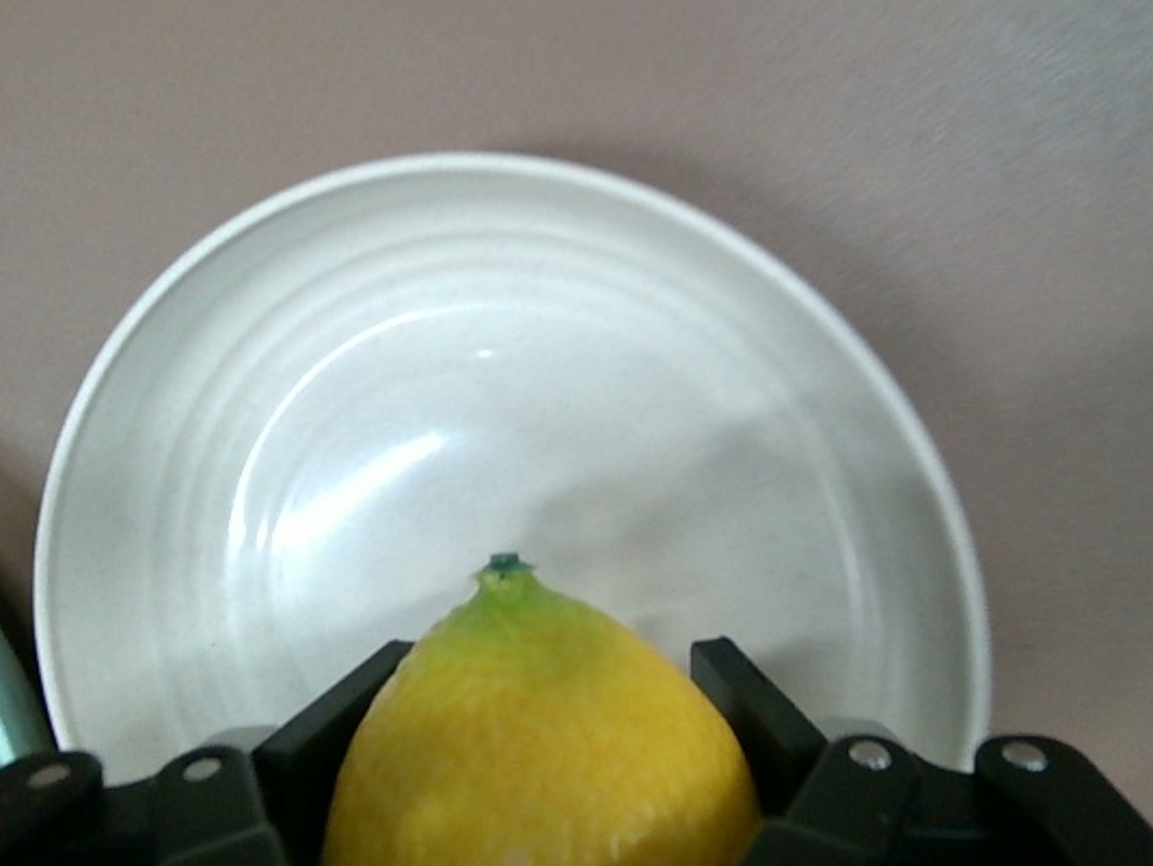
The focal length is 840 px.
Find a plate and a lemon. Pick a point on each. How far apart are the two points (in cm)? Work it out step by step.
Plate: pixel (428, 363), depth ≈ 18.9 cm
Lemon: pixel (534, 737), depth ≈ 10.3 cm
Difference in the image plane ≈ 5.6 cm
Depth difference = 18.9 − 10.3 = 8.6 cm
Straight-line distance = √(difference in the image plane² + depth difference²) = √(5.6² + 8.6²) = 10.3 cm
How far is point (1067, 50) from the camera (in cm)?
16.8
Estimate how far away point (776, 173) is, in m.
0.180
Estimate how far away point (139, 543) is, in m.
0.195
